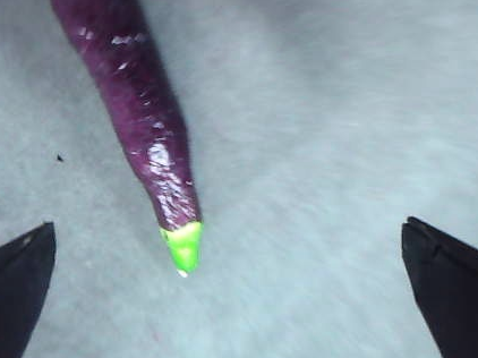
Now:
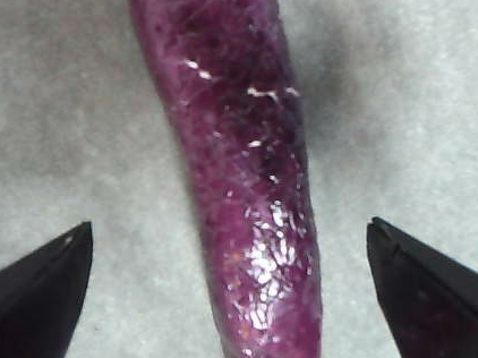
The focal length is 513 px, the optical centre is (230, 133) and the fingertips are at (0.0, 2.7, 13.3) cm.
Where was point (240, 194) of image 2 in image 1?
[121, 91]
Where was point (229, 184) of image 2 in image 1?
[115, 87]
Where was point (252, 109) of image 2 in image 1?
[116, 50]
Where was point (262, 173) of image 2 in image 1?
[130, 80]
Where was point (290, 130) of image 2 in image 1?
[142, 56]
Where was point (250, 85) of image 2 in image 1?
[114, 37]
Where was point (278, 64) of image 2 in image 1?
[128, 24]
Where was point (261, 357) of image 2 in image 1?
[156, 176]
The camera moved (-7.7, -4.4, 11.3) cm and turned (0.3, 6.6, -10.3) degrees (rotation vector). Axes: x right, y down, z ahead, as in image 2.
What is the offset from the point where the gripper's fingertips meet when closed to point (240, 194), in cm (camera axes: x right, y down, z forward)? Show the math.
Match in image 1: (121, 91)
Lens distortion: small
Corrected for the turn = (121, 91) rotated by (-0.3, -6.6, 10.3) degrees = (67, 68)
Parallax in x = 67 - 240 = -173 px
Pixels from centre = 67 - 230 = -163 px
Depth = (focal length * move right - pixels from centre * move ahead) / parallax = (513 * (-7.7) - (-163) * 11.3) / (-173) = (-3950.1 - (-1841.9)) / (-173) = -2108.2 / (-173) = 12.2 cm
Right of the camera = (x - centre x) * depth / focal length = (240 - 230) * 12.2 / 513 = 0.2 cm
Down from the camera = (y - centre y) * depth / focal length = (194 - 133) * 12.2 / 513 = 1.5 cm
Offset = (right, down, depth) - fingertips = (0.2, 1.5, 12.2) - (0.0, 2.7, 13.3) = (0.2, -1.2, -1.1) cm
Between the fingers? maybe
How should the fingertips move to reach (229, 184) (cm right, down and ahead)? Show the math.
Match in image 1: (115, 87)
Lens distortion: small
Corrected for the turn = (115, 87) rotated by (-0.3, -6.6, 10.3) degrees = (62, 62)
Parallax in x = 62 - 229 = -167 px
Pixels from centre = 62 - 230 = -168 px
Depth = (focal length * move right - pixels from centre * move ahead) / parallax = (513 * (-7.7) - (-168) * 11.3) / (-167) = (-3950.1 - (-1898.4)) / (-167) = -2051.7 / (-167) = 12.3 cm
Right of the camera = (x - centre x) * depth / focal length = (229 - 230) * 12.3 / 513 = 0.0 cm
Down from the camera = (y - centre y) * depth / focal length = (184 - 133) * 12.3 / 513 = 1.2 cm
Offset = (right, down, depth) - fingertips = (0.0, 1.2, 12.3) - (0.0, 2.7, 13.3) = (0.0, -1.5, -1.0) cm
Between the fingers? maybe
